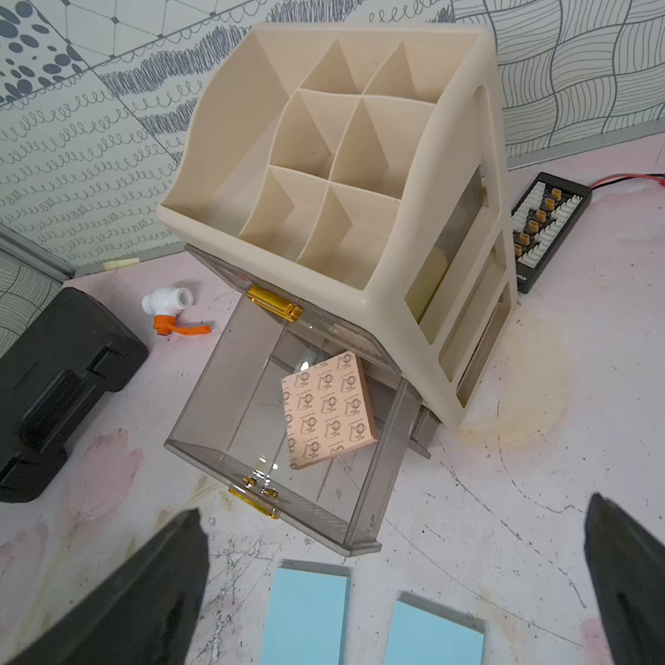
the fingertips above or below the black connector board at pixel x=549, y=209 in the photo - below
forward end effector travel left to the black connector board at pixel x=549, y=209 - 40.5 centimeters
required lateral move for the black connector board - right
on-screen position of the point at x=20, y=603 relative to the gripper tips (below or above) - below
